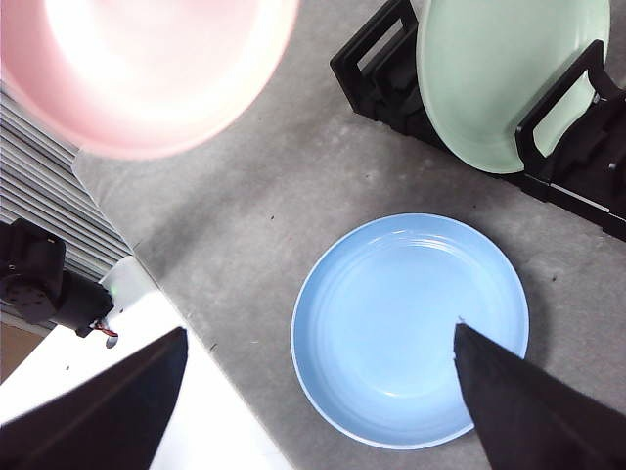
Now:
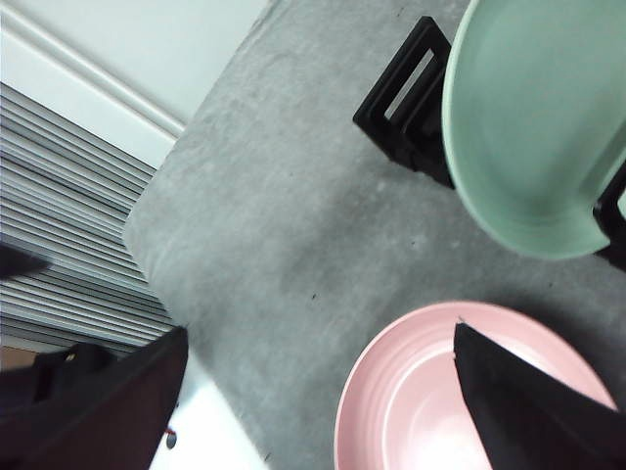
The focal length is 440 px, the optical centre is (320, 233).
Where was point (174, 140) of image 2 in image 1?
hidden
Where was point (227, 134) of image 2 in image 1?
hidden
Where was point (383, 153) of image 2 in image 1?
[349, 104]
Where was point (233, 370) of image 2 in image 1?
[184, 280]
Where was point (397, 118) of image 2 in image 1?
[367, 70]
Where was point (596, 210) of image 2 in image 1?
[517, 133]
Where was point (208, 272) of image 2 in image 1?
[166, 198]
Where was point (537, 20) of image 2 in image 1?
out of view
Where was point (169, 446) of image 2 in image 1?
[109, 347]
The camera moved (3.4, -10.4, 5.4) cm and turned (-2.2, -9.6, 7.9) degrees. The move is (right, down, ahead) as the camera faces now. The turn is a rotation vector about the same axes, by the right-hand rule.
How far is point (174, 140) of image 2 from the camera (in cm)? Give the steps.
Match in image 1: hidden, so can't triangulate
Estimated depth ~ 151.7 cm
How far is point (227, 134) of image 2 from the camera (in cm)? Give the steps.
Match in image 1: hidden, so can't triangulate
Estimated depth ~ 71.4 cm
